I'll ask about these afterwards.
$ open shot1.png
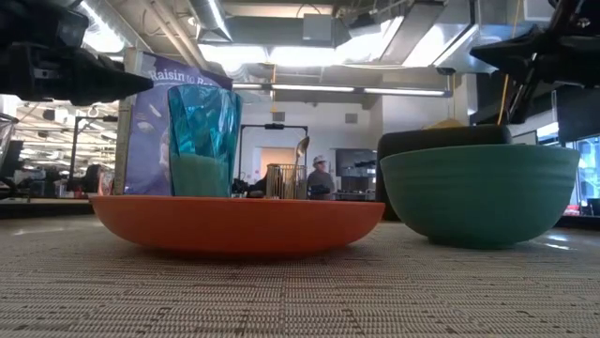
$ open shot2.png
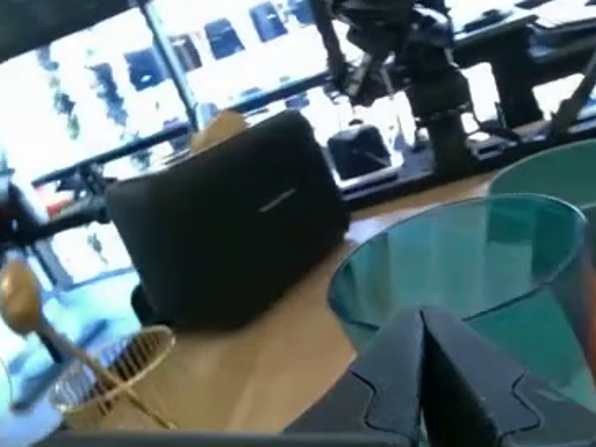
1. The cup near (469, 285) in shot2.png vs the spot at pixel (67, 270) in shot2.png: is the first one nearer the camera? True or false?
true
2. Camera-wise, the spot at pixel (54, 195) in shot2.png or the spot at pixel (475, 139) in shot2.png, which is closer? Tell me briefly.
The spot at pixel (475, 139) in shot2.png is closest.
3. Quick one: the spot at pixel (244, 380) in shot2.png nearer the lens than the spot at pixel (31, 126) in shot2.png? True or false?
true
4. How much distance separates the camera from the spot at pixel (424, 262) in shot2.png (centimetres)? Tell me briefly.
The depth is 19.3 centimeters.
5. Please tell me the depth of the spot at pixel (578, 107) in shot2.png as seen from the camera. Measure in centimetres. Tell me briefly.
Estimated at 68.6 centimeters.
